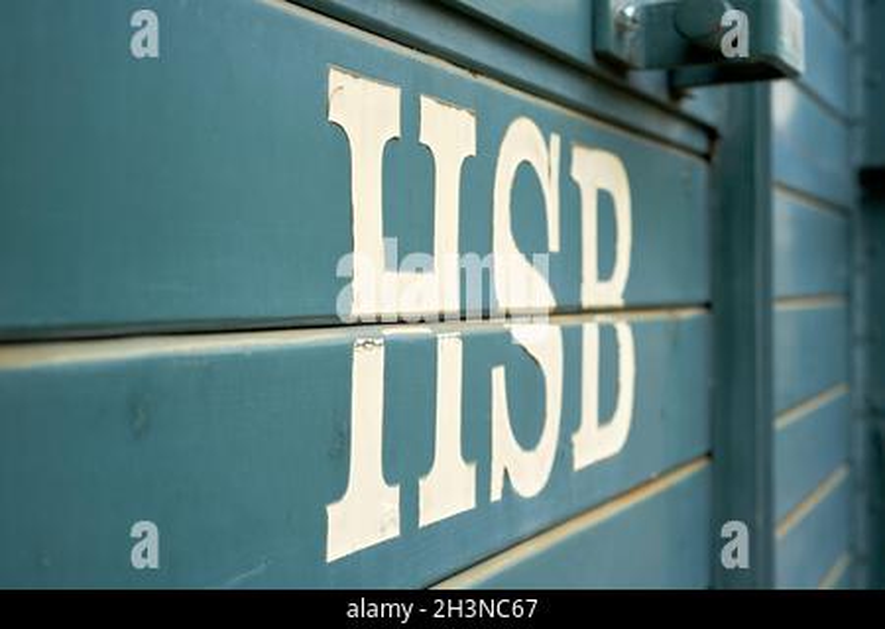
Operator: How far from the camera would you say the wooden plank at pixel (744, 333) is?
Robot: 148 centimeters, roughly.
